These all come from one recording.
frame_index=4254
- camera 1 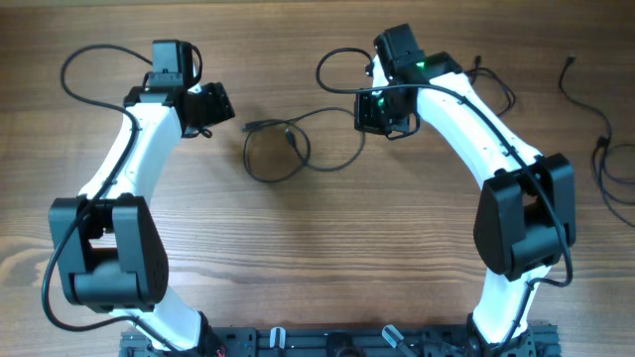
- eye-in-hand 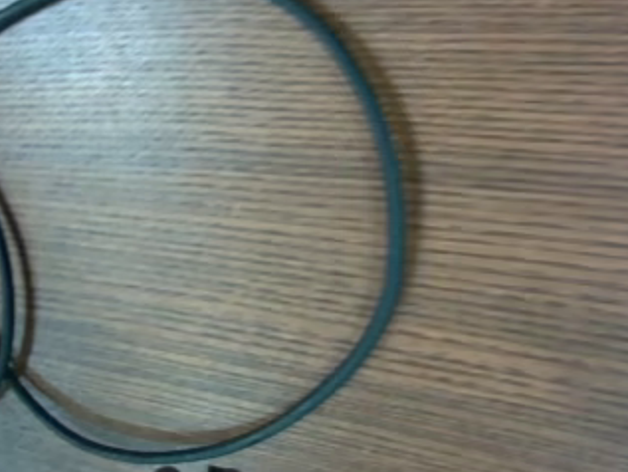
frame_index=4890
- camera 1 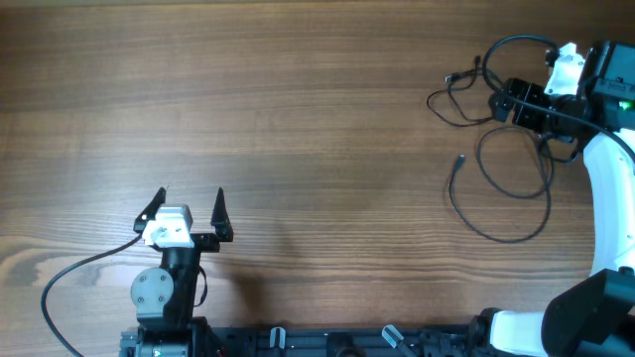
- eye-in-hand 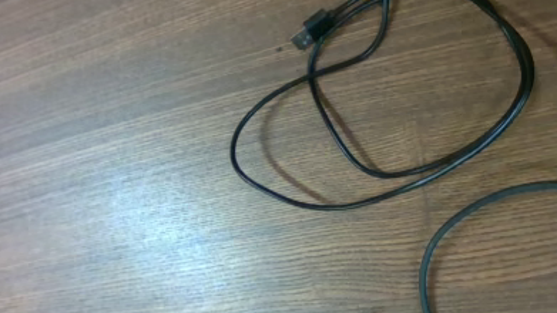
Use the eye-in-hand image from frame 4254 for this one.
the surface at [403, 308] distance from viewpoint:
17.1cm
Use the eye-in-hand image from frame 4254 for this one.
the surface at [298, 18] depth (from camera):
15.8cm
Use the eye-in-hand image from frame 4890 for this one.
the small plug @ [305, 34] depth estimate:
30.4cm
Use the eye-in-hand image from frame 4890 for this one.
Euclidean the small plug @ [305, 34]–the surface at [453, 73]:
9.8cm
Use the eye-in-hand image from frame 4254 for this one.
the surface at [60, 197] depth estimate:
18.6cm
